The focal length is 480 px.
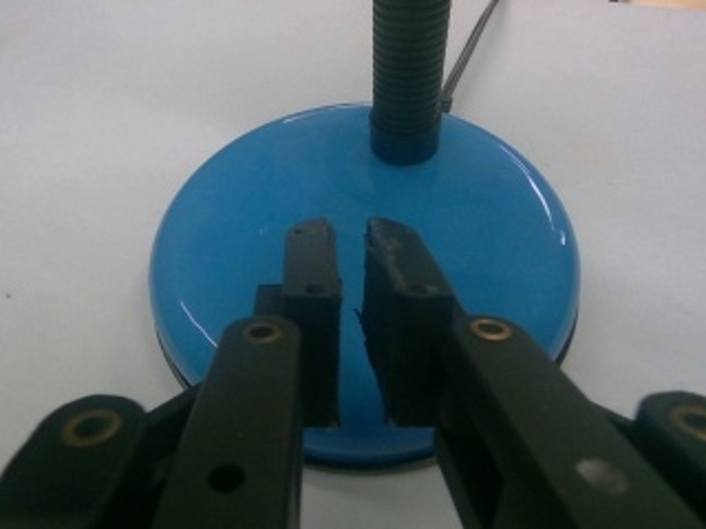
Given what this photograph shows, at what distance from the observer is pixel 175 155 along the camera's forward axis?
21.2 cm

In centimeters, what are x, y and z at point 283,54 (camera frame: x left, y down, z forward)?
(3.9, -11.7, 26.2)

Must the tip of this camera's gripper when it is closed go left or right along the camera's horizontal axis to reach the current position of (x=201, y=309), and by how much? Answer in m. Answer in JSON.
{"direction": "left", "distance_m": 0.043}

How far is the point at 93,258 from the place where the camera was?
17.7 centimetres

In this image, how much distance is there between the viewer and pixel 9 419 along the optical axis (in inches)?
5.44

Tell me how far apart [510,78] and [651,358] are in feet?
0.493

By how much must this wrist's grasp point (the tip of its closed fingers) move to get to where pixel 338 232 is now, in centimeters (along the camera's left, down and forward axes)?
(0.4, -1.8, 3.7)

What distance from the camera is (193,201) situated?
0.159 meters

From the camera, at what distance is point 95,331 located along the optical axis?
157 millimetres

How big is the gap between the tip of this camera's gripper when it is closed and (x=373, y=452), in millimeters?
42

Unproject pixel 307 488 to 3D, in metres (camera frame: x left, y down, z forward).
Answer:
(0.012, 0.060, 0.128)

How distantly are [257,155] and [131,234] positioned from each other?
0.062 m

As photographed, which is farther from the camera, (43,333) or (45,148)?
(45,148)

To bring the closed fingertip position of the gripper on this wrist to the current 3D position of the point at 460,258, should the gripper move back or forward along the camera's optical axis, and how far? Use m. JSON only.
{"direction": "forward", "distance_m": 0.031}

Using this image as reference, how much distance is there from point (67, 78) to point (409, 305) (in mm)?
269

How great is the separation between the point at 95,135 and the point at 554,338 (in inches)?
8.54

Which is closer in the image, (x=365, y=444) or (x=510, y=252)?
(x=365, y=444)

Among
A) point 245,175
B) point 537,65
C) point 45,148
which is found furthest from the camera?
point 537,65

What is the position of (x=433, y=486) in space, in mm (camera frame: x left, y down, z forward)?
(-21, 59, 129)

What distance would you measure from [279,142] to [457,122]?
0.066m

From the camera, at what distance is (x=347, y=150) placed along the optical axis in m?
0.172

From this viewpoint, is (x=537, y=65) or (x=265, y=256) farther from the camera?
(x=537, y=65)

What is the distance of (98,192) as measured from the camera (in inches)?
7.82

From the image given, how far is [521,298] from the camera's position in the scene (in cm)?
13.7

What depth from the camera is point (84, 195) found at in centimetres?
19.8

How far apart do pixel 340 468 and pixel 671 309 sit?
11.6 centimetres

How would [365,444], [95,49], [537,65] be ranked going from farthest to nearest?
[95,49], [537,65], [365,444]
